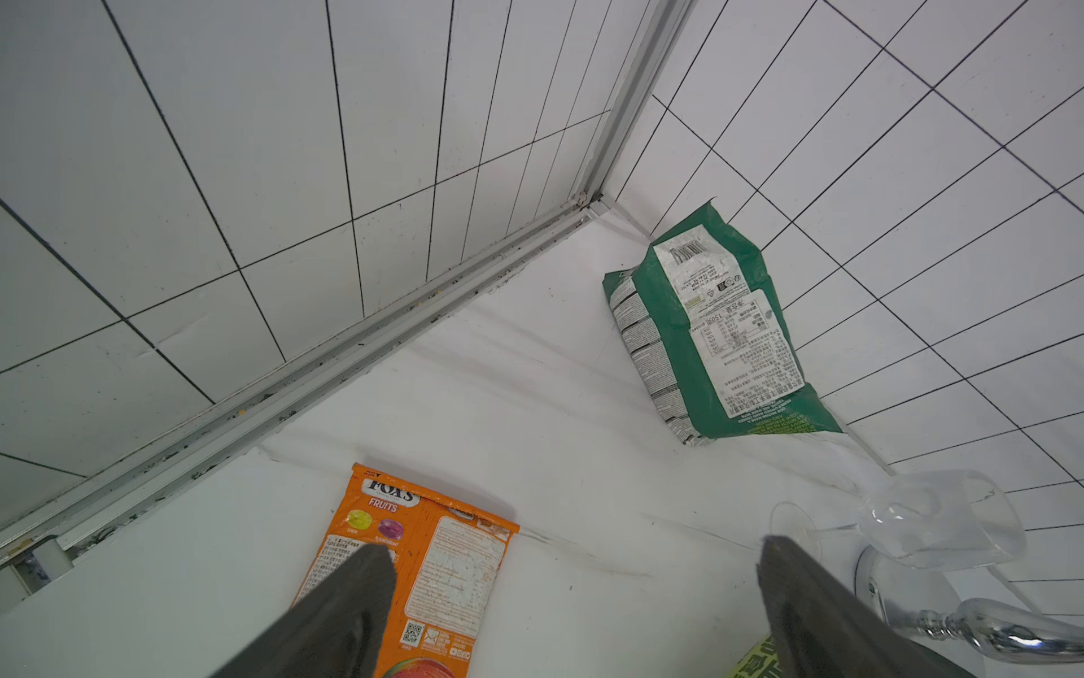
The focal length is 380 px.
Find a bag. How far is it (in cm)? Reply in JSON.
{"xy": [698, 314], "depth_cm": 37.9}
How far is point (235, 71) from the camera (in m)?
0.185
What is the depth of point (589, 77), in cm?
42.1
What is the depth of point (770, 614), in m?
0.088
